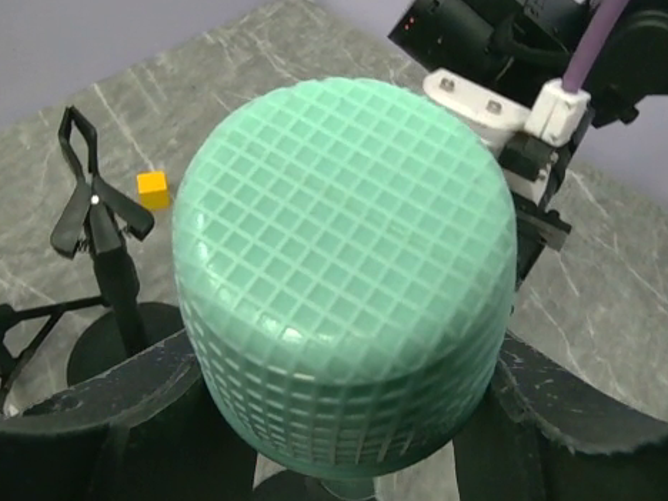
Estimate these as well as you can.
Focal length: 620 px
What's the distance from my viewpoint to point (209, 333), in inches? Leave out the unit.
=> 2.5
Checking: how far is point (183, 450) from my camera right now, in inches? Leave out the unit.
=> 3.3
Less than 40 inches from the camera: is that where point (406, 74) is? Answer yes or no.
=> Yes.
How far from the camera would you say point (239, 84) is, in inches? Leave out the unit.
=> 29.3
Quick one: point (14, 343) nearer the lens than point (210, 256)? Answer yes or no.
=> No.
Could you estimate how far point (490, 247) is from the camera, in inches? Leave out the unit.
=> 2.5
